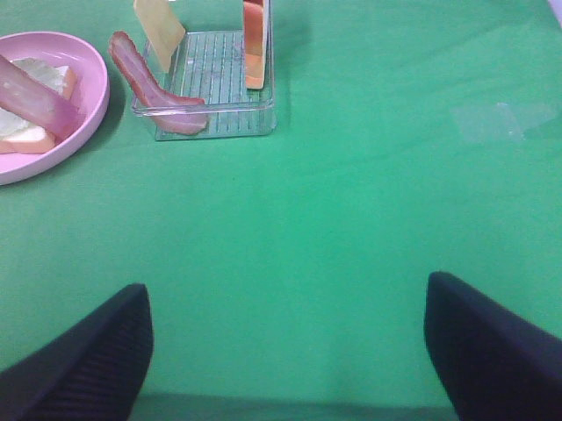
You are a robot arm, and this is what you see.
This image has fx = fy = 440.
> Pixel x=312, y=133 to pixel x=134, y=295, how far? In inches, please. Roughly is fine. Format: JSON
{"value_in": 14}
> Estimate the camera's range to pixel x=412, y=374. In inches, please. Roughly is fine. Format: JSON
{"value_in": 12}
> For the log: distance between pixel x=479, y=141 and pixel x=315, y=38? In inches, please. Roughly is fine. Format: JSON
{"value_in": 9}
